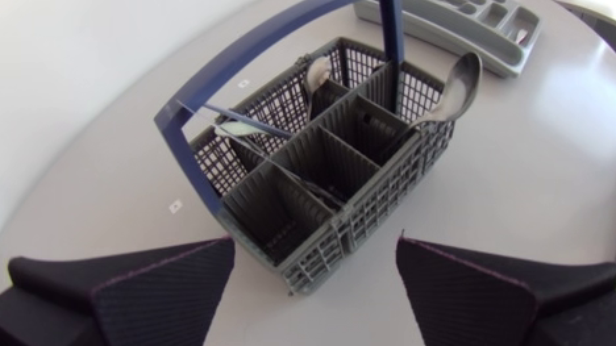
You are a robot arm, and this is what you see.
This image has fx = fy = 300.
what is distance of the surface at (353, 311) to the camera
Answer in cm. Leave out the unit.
26.5
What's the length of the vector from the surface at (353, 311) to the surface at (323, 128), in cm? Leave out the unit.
17.5
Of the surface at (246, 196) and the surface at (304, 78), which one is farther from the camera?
surface at (304, 78)
